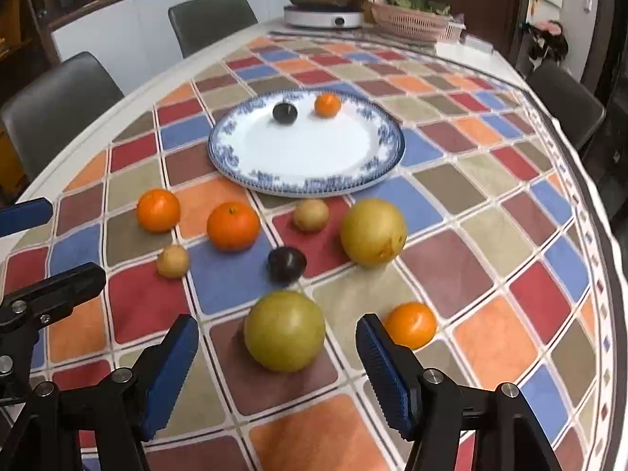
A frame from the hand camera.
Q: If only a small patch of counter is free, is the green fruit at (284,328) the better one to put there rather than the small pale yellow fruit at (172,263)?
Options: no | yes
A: no
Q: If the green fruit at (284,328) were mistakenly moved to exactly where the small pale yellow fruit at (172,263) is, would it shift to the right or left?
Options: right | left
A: left
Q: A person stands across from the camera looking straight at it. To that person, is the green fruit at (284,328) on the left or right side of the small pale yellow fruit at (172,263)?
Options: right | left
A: left
